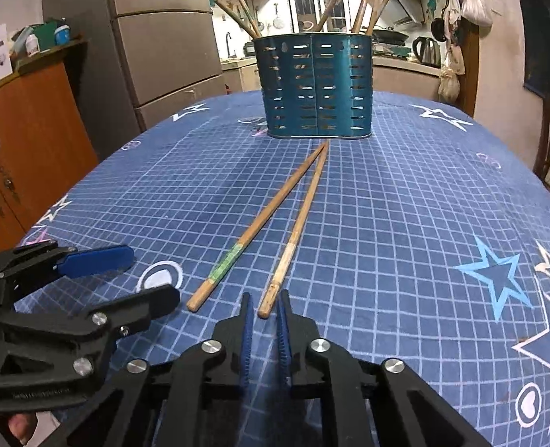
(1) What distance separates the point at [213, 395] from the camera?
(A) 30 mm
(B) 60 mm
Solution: (B) 60 mm
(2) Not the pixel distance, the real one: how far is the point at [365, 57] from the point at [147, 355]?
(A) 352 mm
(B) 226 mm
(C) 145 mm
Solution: (A) 352 mm
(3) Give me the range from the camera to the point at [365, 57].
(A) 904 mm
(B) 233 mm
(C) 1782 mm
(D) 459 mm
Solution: (B) 233 mm
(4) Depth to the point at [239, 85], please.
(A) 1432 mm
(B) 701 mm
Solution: (A) 1432 mm
